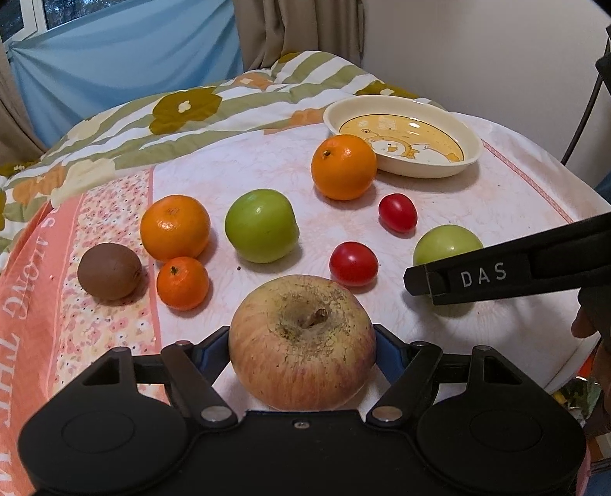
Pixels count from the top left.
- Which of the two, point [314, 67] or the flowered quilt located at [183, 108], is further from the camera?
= point [314, 67]
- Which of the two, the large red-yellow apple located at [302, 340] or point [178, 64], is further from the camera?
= point [178, 64]
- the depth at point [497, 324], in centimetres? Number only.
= 17.7
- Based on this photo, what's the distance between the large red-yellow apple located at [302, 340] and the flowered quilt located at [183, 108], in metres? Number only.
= 0.956
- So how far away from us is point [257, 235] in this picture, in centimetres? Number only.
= 19.3
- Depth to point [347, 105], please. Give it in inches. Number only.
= 14.3
